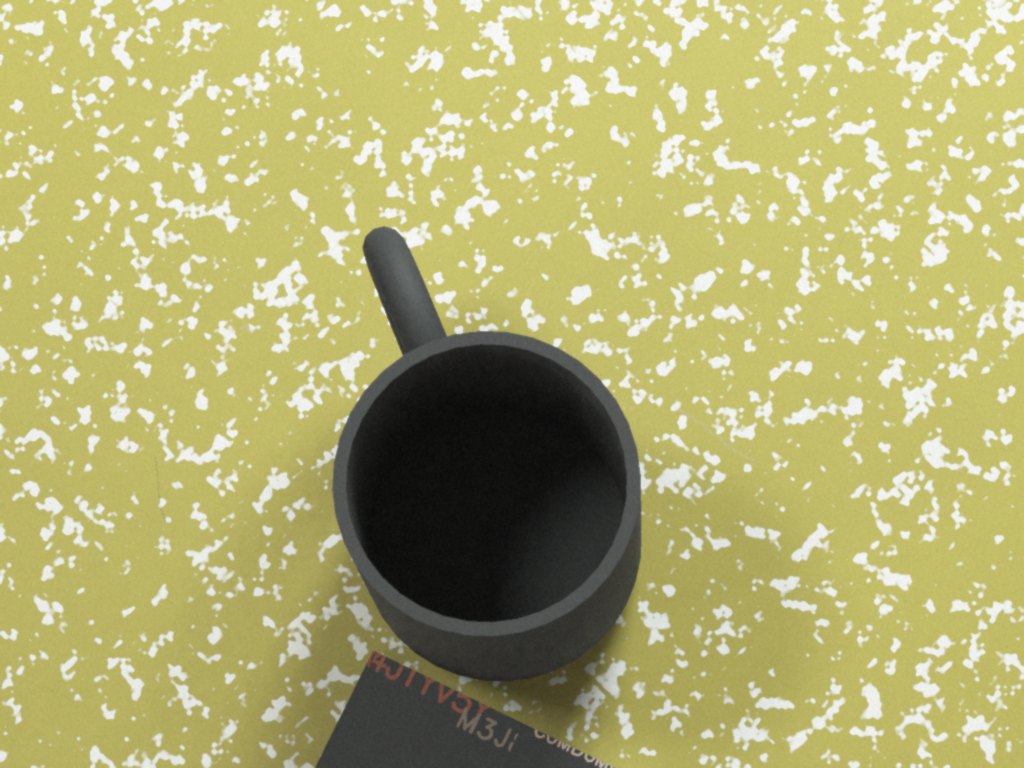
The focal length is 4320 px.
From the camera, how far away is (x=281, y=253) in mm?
1049

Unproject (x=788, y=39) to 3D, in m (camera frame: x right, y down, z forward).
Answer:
(0.067, -0.084, 1.054)

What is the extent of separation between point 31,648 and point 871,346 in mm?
214

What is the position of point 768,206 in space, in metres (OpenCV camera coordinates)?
(0.062, -0.043, 1.047)

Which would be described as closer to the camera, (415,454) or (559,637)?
(559,637)

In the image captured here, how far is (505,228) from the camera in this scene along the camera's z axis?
1.048 m

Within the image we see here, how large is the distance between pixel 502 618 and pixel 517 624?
3.53 inches

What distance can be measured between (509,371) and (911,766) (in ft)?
0.458

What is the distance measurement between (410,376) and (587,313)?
0.096m

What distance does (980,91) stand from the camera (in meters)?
1.050

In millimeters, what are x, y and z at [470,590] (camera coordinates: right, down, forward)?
(-10, 49, 1029)

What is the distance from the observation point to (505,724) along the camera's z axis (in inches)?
40.02

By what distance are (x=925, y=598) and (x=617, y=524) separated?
7.5cm

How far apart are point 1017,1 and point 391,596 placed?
0.769 feet

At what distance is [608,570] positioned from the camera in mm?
939

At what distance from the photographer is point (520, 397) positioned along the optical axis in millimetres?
1013

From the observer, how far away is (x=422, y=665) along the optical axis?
1.030 meters

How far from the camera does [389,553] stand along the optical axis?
1.031m

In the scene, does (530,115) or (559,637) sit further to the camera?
(530,115)

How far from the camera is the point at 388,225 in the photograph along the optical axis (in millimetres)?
1049
